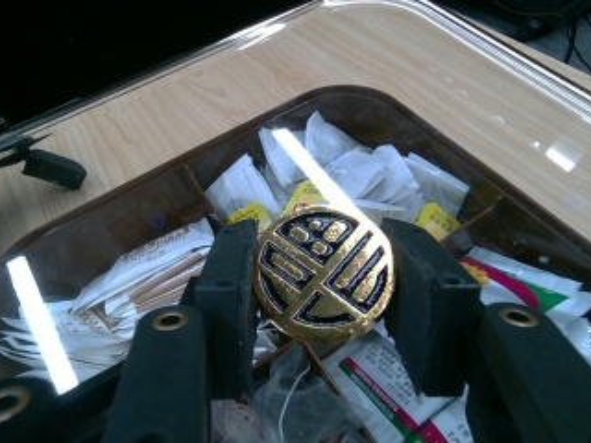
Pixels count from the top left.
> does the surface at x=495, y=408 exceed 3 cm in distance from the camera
yes
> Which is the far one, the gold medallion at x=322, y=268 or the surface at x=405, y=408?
the surface at x=405, y=408
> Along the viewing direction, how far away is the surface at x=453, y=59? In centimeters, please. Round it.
37 cm
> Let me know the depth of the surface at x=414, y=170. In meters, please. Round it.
0.23 m
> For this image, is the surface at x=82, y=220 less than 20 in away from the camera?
yes
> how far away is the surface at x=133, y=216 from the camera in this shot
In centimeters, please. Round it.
24 cm
